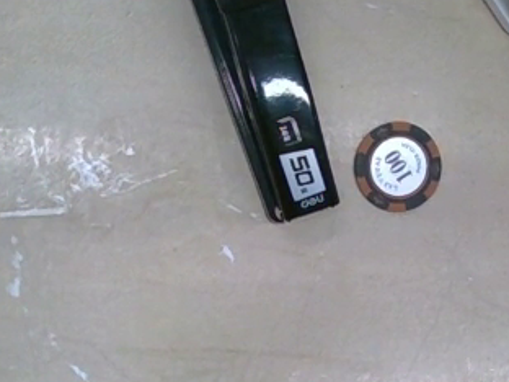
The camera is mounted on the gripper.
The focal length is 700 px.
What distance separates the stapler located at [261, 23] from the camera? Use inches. 9.7
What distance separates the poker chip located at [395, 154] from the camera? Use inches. 12.3
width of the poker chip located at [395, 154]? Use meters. 0.040
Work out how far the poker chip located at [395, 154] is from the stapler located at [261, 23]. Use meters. 0.091
